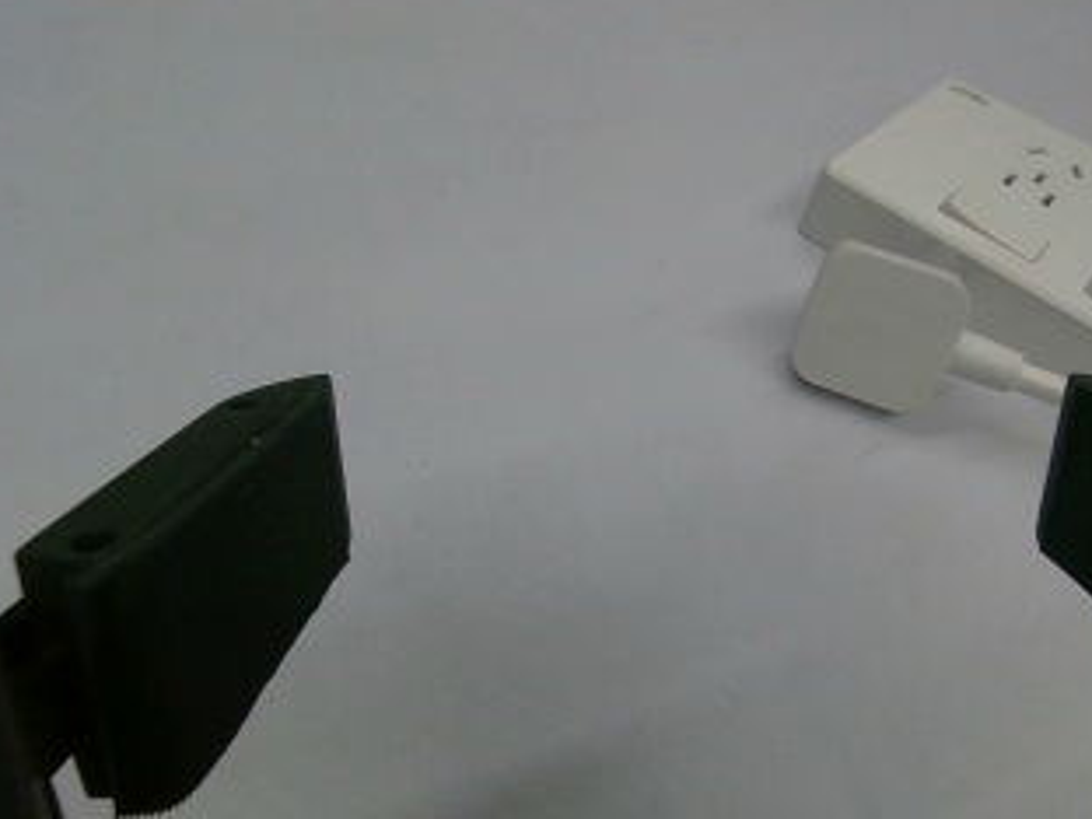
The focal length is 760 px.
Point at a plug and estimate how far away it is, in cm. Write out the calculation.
Position in the image: (883, 337)
Edges: (914, 407), (957, 278)
Span in the image = sqrt((957 - 914)^2 + (407 - 278)^2) = 136 px
Real span: about 3.3 cm
Distance = focal length * real span / span in the image = 760 * 3.3 / 136 = 18.4 cm
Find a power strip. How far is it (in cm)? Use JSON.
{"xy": [967, 180], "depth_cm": 22.5}
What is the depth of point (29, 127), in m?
0.22
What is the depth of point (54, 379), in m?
0.17
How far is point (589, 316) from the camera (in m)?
0.20
